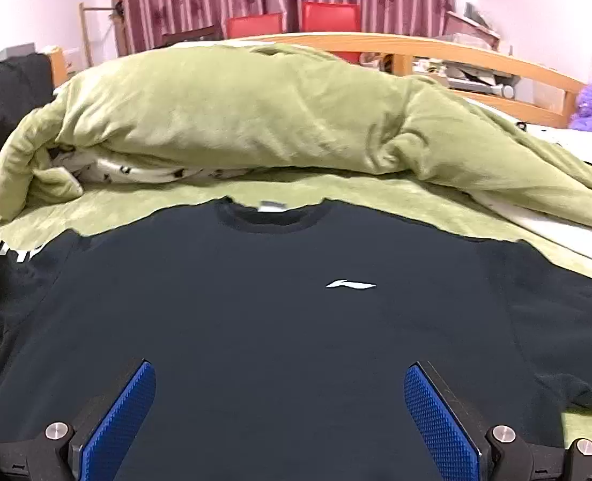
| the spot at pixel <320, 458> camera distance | 19.1 centimeters |
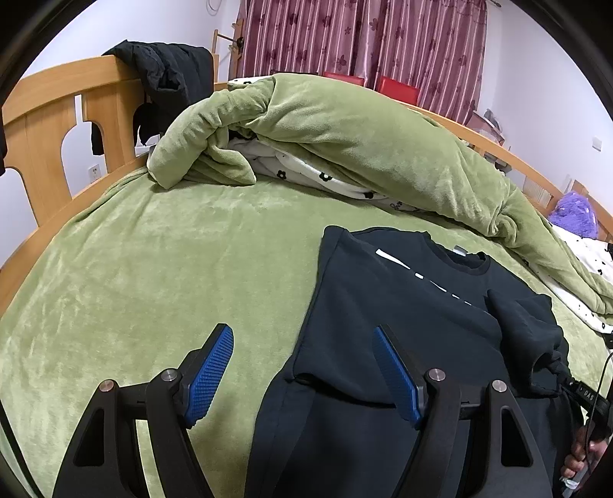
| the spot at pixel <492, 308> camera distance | 28.9 centimeters |
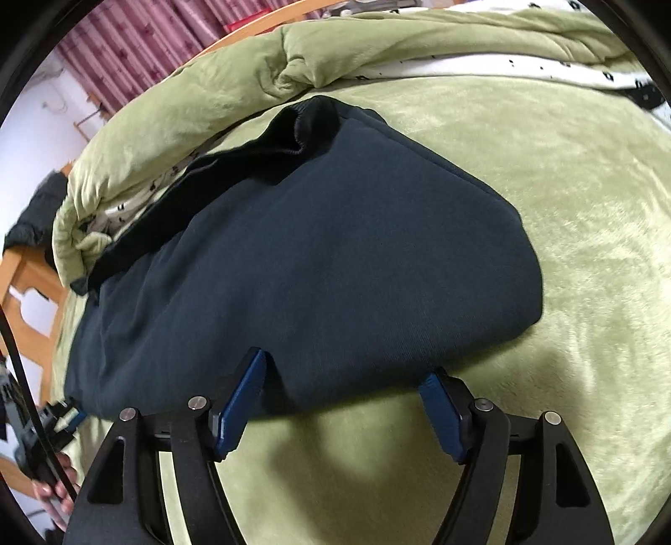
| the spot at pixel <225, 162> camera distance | 17.4 centimeters |
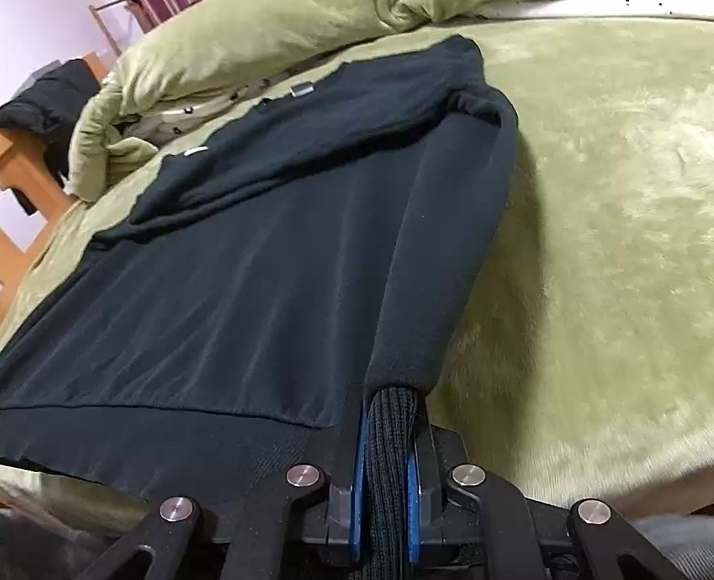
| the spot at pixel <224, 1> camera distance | 67.6 centimeters |
